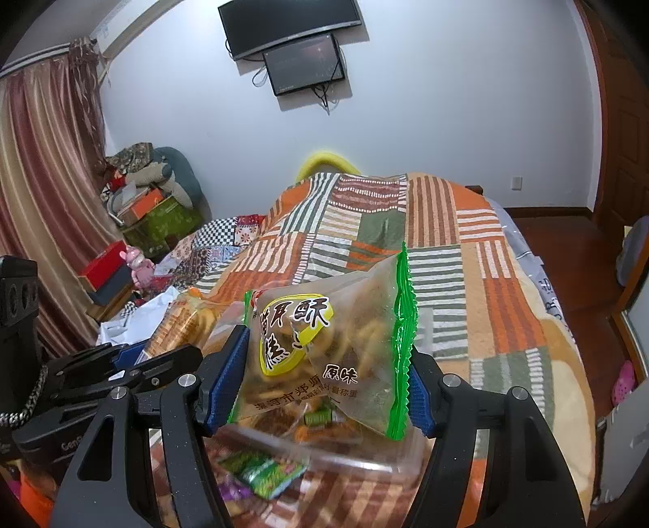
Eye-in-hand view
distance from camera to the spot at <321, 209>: 57.9 centimetres
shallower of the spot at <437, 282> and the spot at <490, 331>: the spot at <490, 331>
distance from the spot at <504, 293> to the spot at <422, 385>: 34.9 centimetres
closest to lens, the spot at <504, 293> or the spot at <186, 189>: the spot at <504, 293>
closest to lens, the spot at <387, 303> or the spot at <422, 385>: the spot at <422, 385>
